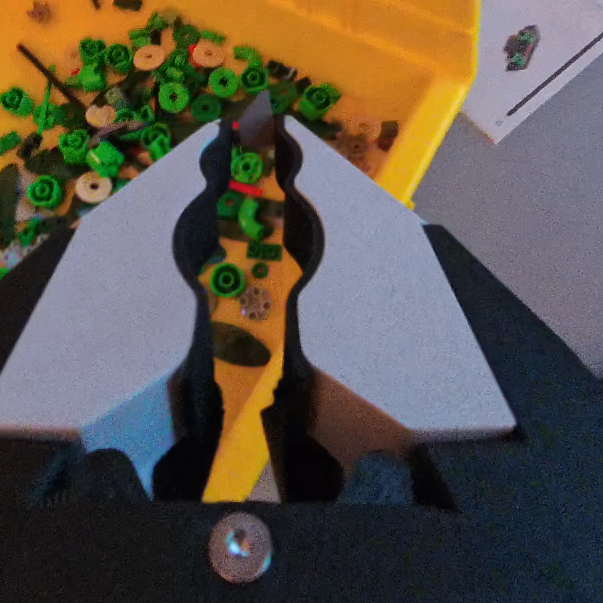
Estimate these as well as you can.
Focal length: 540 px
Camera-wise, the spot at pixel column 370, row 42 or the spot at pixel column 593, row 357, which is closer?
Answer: the spot at pixel column 370, row 42
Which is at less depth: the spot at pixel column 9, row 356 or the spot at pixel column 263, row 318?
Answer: the spot at pixel column 9, row 356
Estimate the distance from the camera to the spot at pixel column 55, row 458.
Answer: 0.066 m
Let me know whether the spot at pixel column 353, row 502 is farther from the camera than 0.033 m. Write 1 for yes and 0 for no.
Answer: 1
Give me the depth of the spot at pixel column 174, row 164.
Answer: 0.107 m
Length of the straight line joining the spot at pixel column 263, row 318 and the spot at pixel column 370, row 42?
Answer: 0.134 m
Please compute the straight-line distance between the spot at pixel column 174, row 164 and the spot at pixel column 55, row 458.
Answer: 0.062 m
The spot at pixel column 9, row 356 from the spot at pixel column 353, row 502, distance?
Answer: 0.048 m
